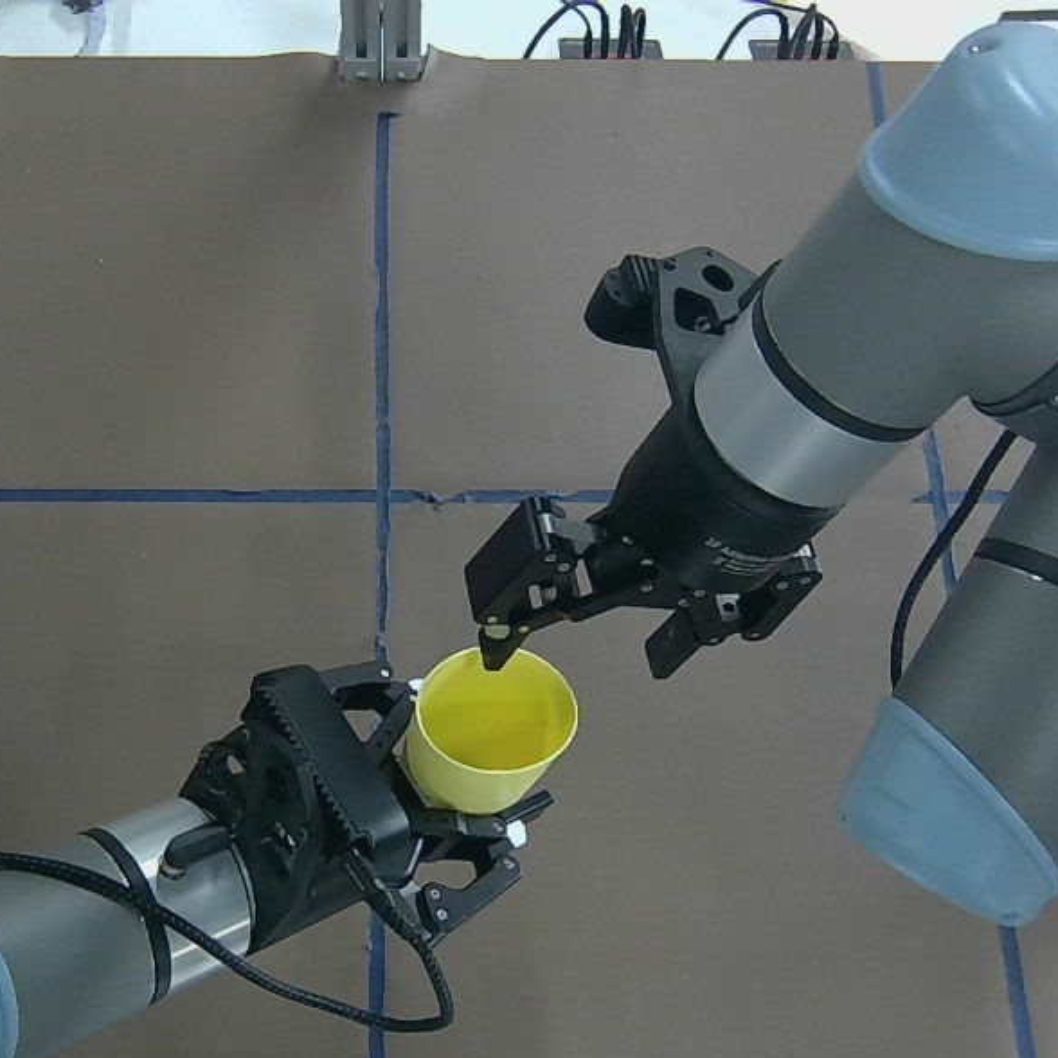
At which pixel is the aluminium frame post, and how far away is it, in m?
(378, 40), 0.990 m
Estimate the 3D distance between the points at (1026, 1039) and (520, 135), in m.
0.757
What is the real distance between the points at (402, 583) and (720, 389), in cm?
44.1
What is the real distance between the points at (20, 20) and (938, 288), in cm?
108.9
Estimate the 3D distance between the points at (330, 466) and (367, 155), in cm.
28.4
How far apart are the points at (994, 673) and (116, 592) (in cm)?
61.3
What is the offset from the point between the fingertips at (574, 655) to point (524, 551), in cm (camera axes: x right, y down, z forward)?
-3.3, -4.3, -9.9
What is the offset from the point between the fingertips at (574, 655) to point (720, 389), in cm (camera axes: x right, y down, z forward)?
3.0, -9.6, -16.4
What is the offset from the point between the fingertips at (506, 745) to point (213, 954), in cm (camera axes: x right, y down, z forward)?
-12.8, 7.2, -14.1
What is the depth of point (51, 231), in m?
0.976
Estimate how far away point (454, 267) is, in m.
0.970
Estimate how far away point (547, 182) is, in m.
0.993
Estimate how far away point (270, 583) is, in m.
0.871
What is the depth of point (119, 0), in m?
1.193
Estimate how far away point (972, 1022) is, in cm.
77.3
